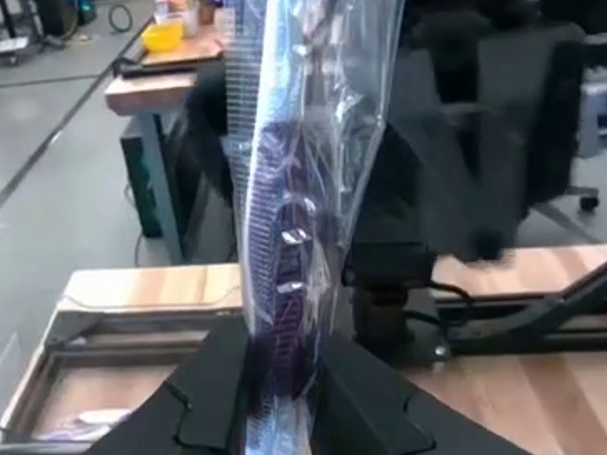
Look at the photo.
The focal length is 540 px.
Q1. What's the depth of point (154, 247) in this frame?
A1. The camera sees point (154, 247) at a depth of 230.3 cm.

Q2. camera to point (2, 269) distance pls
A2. From the lens, point (2, 269) is about 223.1 cm away.

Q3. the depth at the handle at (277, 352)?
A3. In camera coordinates, the handle at (277, 352) has a depth of 9.4 cm.

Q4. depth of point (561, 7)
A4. The z-distance from the camera to point (561, 7) is 20.1 cm.

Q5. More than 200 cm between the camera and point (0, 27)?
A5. yep

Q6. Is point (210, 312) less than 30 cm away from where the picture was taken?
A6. nope

